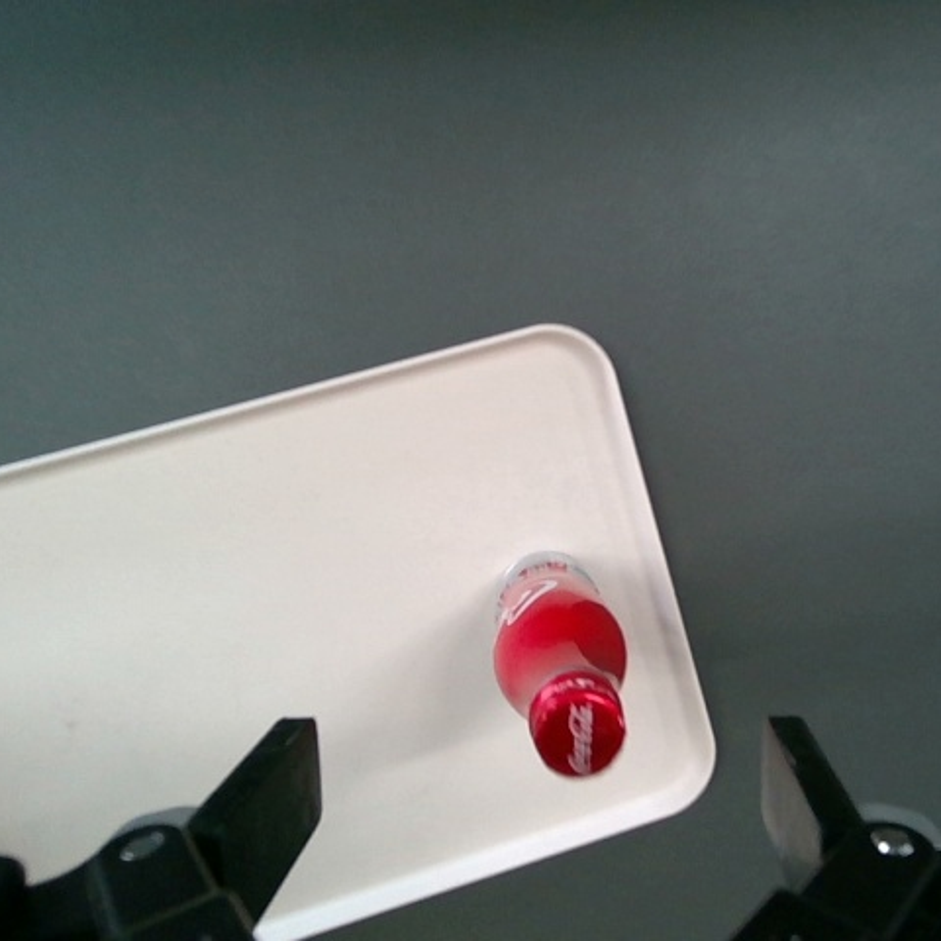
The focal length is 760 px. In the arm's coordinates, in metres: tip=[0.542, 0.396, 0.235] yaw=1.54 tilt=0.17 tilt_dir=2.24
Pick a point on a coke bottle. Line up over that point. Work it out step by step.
Coke bottle: pixel (559, 669)
Going straight down, the gripper lands at: (510, 597)
Offset right in the picture ≈ 0.012 m
Offset up in the picture ≈ -0.010 m
Picture right, in the arm's axes = (cos(yaw), sin(yaw)) = (cos(1.54), sin(1.54)) = (0.031, 1.000)
Picture up, in the arm's axes = (-sin(yaw), cos(yaw)) = (-1.000, 0.031)
Move = offset right × picture right + offset up × picture up = 0.012 × (0.031, 1.000) + (-0.010) × (-1.000, 0.031) = (0.010, 0.012) m
Target = tip + move = (0.542, 0.396) + (0.010, 0.012) = (0.552, 0.408) m
Length of the move = √(0.010² + 0.012²) = 0.016 m
Lined up to begin with (within 0.02 m)? 0.016 < 0.02, so yes
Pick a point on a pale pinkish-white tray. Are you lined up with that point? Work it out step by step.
Pale pinkish-white tray: pixel (242, 587)
Going straight down, the gripper lands at: (510, 597)
Offset right in the picture ≈ -0.132 m
Offset up in the picture ≈ -0.005 m
Picture right, in the arm's axes = (cos(yaw), sin(yaw)) = (cos(1.54), sin(1.54)) = (0.031, 1.000)
Picture up, in the arm's axes = (-sin(yaw), cos(yaw)) = (-1.000, 0.031)
Move = offset right × picture right + offset up × picture up = -0.132 × (0.031, 1.000) + (-0.005) × (-1.000, 0.031) = (0.001, -0.132) m
Target = tip + move = (0.542, 0.396) + (0.001, -0.132) = (0.543, 0.264) m
Length of the move = √(0.001² + (-0.132)²) = 0.132 m
Lined up (within 0.02 m)? 0.132 ≥ 0.02, so no
